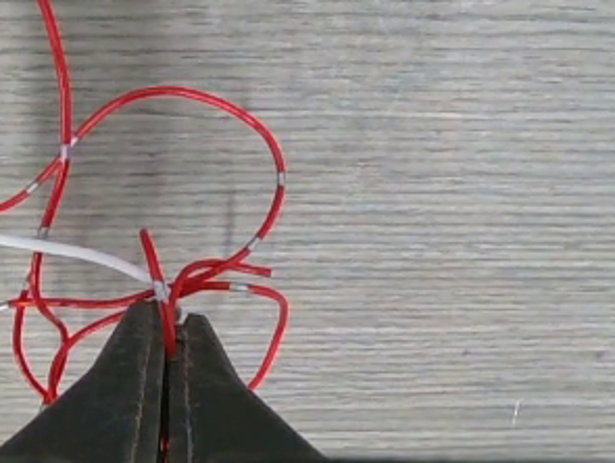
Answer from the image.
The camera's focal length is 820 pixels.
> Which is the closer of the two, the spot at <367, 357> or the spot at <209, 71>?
spot at <209, 71>
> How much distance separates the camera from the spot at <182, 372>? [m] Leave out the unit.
0.108
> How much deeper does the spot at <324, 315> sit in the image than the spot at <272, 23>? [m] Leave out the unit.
0.033
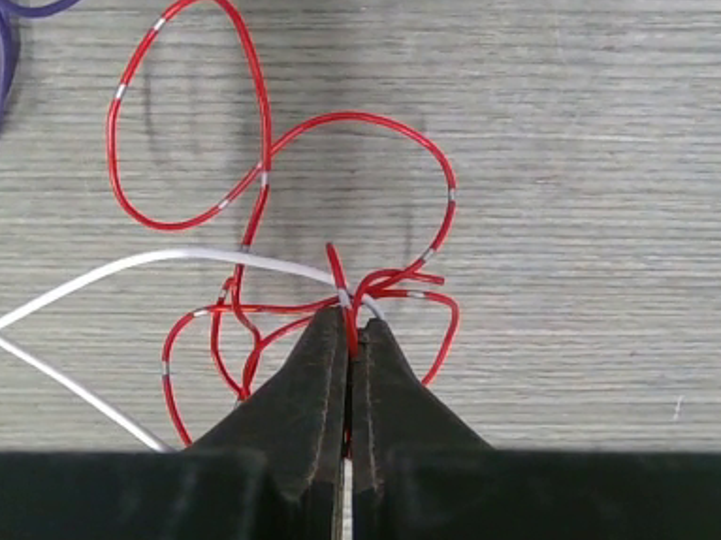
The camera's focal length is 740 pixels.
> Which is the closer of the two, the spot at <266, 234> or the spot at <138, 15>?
spot at <138, 15>
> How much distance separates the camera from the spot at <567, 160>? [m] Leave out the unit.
0.166
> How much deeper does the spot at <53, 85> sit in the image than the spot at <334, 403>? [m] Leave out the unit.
0.059
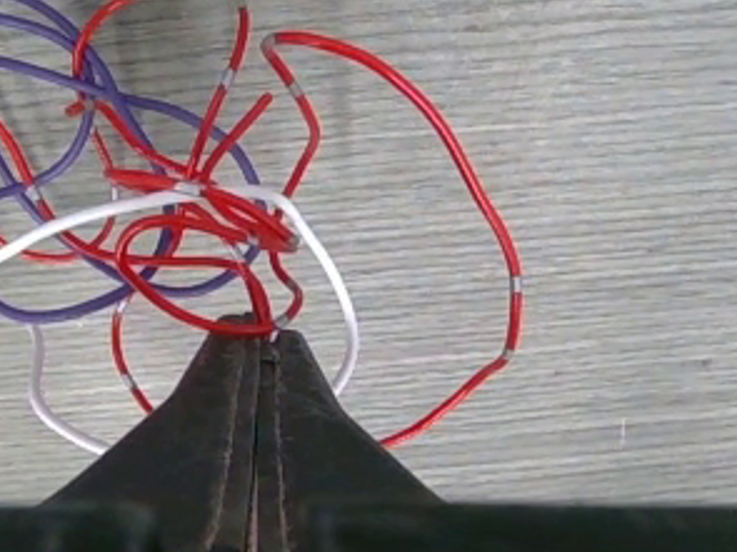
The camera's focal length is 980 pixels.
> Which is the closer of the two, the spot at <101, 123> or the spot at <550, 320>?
spot at <101, 123>
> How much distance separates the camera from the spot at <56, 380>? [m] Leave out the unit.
0.207
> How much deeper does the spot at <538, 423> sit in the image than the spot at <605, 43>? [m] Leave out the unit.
0.044
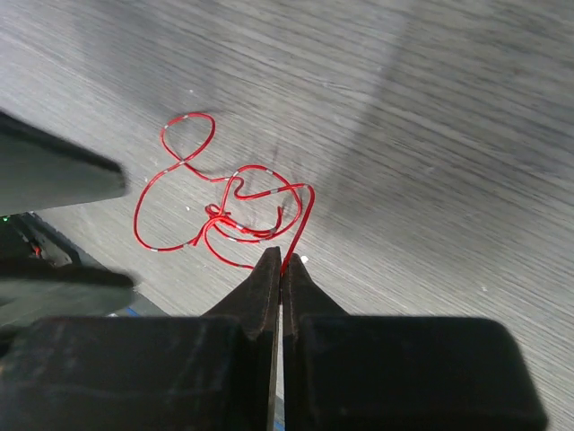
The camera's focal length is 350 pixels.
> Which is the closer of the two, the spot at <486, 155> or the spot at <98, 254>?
spot at <486, 155>
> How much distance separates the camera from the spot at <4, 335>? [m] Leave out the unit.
0.106
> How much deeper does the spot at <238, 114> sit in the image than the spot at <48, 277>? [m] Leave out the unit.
0.051
